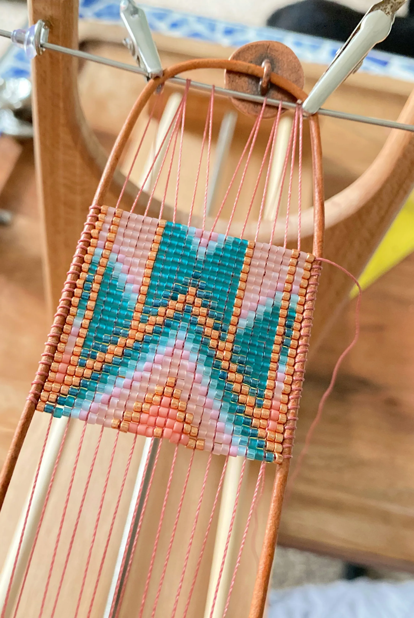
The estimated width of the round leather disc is 1.3 cm.
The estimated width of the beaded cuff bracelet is 3.2 cm.
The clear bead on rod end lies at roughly 11.1 cm from the camera.
